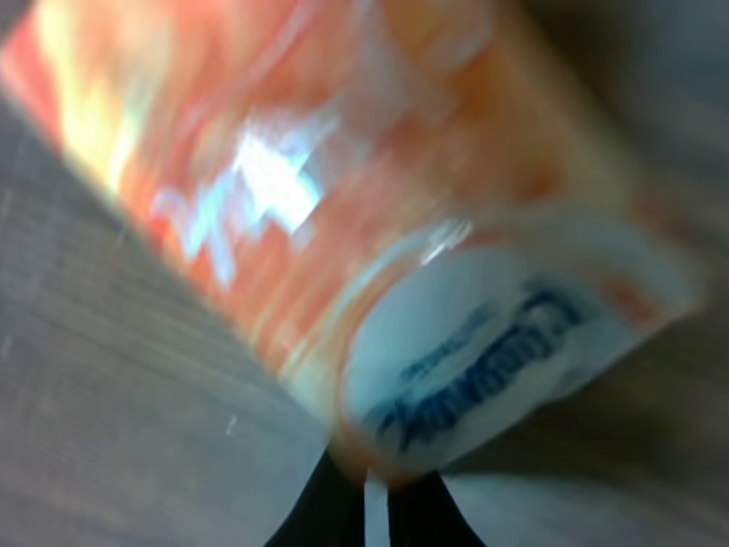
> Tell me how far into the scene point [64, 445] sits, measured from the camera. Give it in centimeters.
The depth is 13 cm.
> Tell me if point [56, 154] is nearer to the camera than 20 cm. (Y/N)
Y
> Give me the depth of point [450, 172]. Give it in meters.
About 0.05 m.
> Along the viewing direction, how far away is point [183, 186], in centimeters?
I'd estimate 5 cm.
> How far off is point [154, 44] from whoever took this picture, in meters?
Maybe 0.05 m.
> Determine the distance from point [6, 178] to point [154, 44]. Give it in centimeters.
Best guess: 7 cm.
